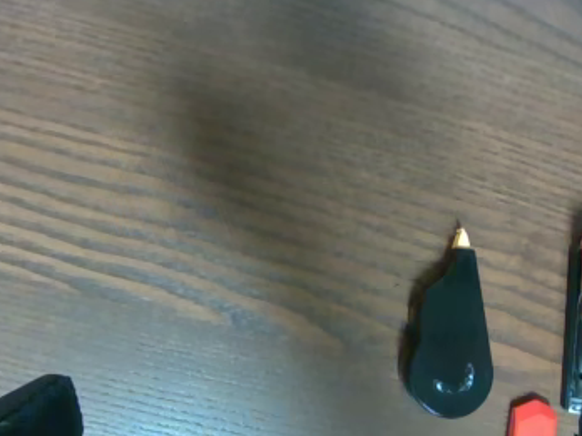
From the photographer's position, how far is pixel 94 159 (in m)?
0.290

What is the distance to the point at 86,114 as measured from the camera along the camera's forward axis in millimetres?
294

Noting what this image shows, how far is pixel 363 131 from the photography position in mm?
307

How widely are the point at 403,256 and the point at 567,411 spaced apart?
128mm

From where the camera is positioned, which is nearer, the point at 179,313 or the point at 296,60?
the point at 179,313

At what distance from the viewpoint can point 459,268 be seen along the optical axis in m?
0.286

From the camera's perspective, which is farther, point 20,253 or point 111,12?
point 111,12

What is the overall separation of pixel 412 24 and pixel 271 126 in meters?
0.107

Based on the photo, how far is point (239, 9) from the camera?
0.311 metres

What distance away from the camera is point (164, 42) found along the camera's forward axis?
0.304m

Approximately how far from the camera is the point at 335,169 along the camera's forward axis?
30.2cm

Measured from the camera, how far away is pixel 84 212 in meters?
0.285

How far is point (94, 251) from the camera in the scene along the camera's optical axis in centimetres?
28.3

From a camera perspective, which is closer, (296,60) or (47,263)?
(47,263)

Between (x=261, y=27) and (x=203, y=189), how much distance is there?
100 millimetres

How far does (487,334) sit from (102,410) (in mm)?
197

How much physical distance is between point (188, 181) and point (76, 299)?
0.082 m

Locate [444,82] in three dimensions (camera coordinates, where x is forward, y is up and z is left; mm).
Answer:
(316, 80, -91)

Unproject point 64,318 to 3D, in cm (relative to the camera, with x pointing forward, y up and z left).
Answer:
(27.7, -5.0, 11.2)

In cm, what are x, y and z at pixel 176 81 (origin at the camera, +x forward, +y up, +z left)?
(30.1, 7.5, 6.2)

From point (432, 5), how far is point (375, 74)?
0.059 m
